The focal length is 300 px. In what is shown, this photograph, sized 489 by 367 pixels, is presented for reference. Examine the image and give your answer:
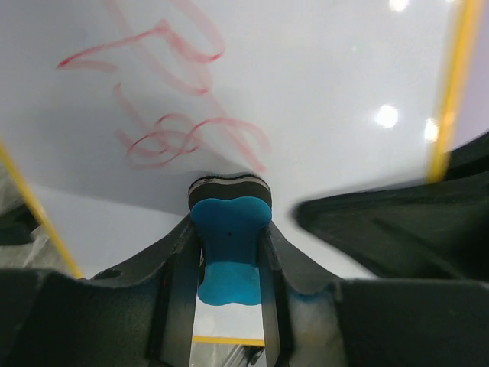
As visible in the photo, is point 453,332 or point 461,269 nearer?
point 453,332

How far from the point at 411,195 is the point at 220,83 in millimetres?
91

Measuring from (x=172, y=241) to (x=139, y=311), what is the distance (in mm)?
46

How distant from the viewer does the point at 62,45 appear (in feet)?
0.37

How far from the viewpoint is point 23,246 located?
0.629 feet

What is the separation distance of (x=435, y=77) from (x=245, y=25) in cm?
7.0

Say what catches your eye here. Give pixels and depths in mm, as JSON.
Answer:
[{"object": "blue bone-shaped eraser", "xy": [227, 248], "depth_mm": 130}]

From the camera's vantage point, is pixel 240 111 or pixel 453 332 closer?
pixel 453 332

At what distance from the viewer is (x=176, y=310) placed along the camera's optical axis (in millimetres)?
93

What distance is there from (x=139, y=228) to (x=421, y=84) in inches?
5.76

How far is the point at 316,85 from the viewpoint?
11.2cm

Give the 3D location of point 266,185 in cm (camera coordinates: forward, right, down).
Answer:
(13.8, 1.1, 0.0)

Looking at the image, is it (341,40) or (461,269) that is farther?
(461,269)

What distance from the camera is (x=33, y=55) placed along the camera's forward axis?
0.11 meters

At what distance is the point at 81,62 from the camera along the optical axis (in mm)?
116

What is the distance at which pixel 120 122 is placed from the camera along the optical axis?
0.422 ft

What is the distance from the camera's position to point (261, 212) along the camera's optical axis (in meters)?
0.12

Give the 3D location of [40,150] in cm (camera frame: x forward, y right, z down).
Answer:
(13.8, -9.4, -1.6)
